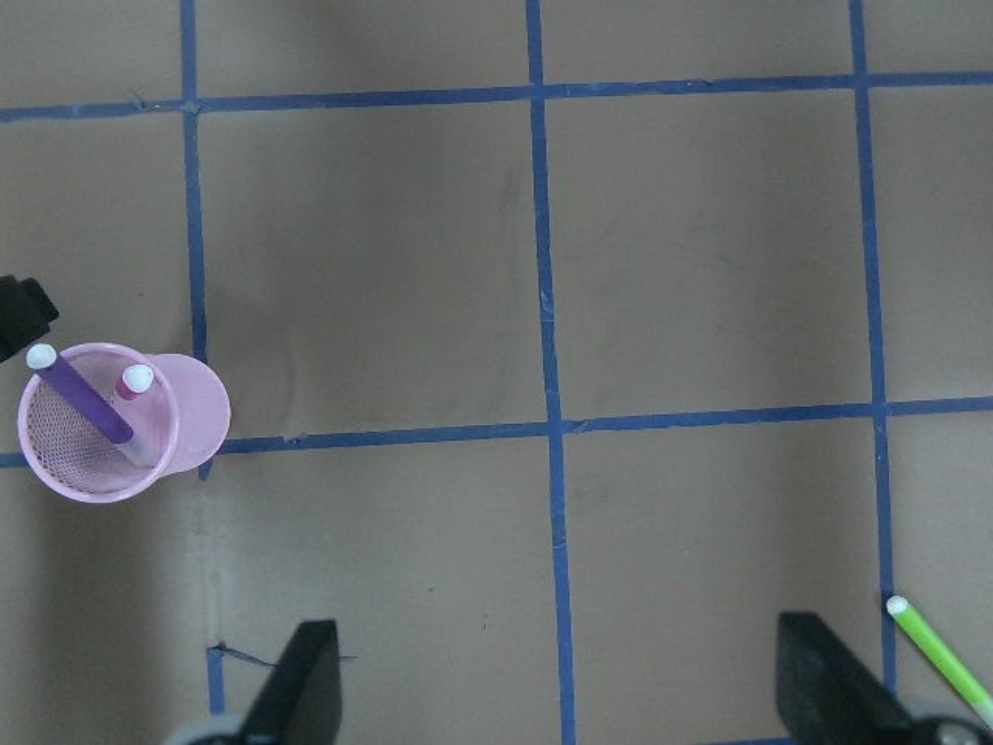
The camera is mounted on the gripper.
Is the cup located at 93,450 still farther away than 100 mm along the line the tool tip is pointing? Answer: Yes
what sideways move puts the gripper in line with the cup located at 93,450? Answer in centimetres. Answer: Left 26.1 cm
